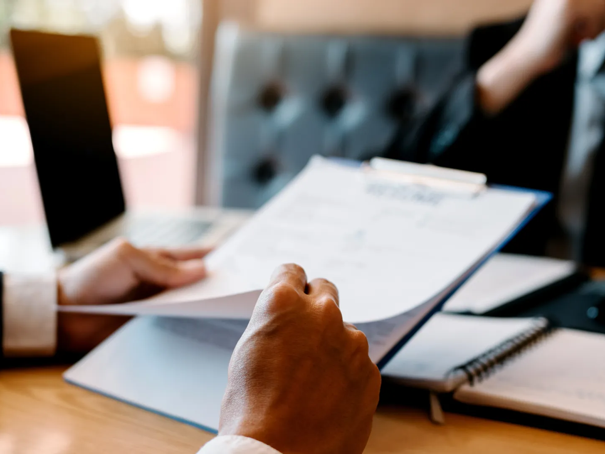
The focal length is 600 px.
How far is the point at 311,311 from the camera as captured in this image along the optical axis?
364mm

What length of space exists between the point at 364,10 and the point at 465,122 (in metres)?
0.66

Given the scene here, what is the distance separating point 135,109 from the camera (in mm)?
4243

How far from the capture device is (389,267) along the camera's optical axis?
0.49 m

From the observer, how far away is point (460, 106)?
119cm

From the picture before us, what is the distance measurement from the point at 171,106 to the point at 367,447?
4228mm

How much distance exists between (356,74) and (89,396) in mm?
1154

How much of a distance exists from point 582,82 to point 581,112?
75 millimetres

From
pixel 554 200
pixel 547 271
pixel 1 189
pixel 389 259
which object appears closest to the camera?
pixel 389 259

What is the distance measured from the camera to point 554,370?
0.49m

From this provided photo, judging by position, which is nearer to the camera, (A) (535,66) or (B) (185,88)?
(A) (535,66)

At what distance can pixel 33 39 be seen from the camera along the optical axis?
0.81 meters

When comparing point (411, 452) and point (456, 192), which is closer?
point (411, 452)

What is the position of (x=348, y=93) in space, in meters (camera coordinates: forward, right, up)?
(1.49, 0.12, 0.33)

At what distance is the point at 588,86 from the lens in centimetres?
141

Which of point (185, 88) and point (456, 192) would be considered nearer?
point (456, 192)

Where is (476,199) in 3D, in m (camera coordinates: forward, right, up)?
(0.56, 0.16, 0.03)

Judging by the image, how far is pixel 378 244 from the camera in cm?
53

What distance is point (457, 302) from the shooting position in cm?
69

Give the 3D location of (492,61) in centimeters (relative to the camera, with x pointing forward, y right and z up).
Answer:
(121, 39, 34)

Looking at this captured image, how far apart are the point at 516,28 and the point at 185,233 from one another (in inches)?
36.0

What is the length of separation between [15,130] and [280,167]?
2.46 m

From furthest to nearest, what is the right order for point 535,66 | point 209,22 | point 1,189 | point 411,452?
1. point 1,189
2. point 209,22
3. point 535,66
4. point 411,452
